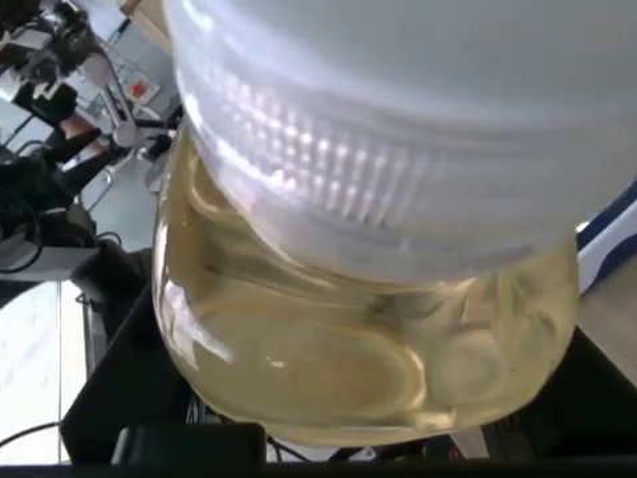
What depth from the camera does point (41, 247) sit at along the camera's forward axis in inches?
21.85

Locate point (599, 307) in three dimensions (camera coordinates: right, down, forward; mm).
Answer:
(212, 52, 343)

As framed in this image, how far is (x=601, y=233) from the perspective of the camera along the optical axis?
1.058 ft

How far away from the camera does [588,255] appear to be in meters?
0.327

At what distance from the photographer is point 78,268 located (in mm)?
584

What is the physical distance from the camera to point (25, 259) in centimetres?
55.4

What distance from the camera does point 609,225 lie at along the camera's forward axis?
0.321 m

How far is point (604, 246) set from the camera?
0.327 meters

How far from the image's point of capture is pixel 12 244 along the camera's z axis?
0.546 metres

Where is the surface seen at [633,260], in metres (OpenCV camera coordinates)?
(0.240, 0.017, 0.346)

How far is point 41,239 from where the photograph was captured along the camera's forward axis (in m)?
0.556

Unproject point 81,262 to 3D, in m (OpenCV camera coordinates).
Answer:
(-0.333, 0.032, 0.583)
